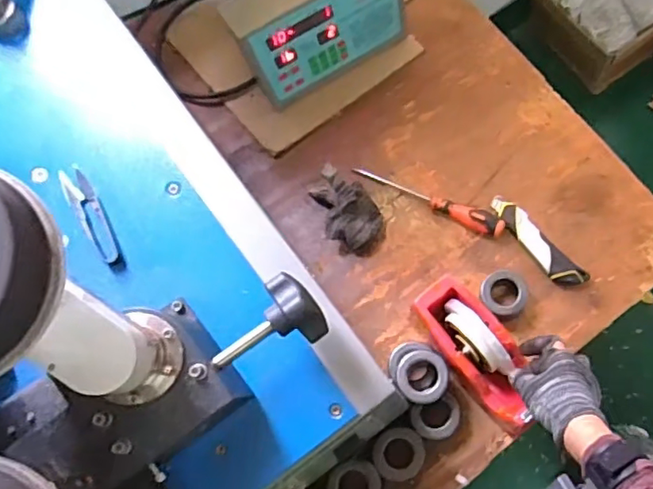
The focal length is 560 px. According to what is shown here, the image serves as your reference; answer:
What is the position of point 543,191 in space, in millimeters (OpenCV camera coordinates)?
(299, -74, 735)

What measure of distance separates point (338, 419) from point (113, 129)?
35.0cm

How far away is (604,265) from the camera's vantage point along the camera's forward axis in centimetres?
68.6

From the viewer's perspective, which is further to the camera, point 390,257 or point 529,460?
point 529,460

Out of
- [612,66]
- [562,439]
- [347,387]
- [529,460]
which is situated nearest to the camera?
[562,439]

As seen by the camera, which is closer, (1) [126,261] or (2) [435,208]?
(1) [126,261]

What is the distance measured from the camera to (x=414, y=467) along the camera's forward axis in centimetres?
63.0

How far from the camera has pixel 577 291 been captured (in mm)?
684

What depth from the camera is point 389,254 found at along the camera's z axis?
75.7 cm

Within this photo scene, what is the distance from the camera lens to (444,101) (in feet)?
2.65

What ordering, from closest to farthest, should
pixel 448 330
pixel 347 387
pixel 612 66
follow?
pixel 347 387 < pixel 448 330 < pixel 612 66

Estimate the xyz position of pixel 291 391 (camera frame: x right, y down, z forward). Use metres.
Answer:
(-0.028, 0.137, 0.527)

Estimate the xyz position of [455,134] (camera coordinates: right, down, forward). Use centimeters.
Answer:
(18.8, -15.6, 79.2)

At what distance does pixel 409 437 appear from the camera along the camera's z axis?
0.64 meters

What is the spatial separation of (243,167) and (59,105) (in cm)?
25.7

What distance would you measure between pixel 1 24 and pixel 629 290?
735mm

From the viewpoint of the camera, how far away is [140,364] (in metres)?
0.44

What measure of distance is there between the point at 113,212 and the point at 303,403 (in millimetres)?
250

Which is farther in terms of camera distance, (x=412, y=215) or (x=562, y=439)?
(x=412, y=215)

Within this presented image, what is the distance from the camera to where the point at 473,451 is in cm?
64.8

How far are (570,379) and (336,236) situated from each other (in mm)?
357

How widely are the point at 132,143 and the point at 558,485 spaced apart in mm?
505

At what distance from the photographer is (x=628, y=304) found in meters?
0.67
